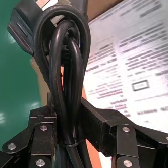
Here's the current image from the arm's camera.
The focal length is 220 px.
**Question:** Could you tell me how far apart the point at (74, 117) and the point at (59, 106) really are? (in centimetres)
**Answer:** 1.3 cm

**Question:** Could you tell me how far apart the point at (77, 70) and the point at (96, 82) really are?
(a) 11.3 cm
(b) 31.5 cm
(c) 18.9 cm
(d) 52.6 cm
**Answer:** (c) 18.9 cm

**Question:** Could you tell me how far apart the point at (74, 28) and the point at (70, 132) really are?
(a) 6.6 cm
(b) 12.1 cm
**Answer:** (a) 6.6 cm

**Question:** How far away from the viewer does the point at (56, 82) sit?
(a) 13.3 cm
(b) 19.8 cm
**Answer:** (a) 13.3 cm

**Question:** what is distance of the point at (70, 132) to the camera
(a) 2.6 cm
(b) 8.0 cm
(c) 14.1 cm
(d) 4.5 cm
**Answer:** (c) 14.1 cm

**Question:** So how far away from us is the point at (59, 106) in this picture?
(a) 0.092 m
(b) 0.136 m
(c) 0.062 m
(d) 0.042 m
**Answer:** (b) 0.136 m

